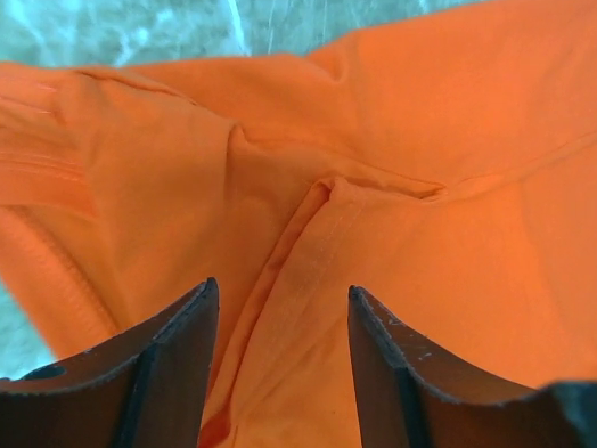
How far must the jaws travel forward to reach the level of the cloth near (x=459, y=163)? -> 12.2 centimetres
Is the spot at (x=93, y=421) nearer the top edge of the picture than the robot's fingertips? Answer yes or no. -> No
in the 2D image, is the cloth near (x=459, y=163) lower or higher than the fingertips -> Higher
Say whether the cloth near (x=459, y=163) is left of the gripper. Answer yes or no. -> No
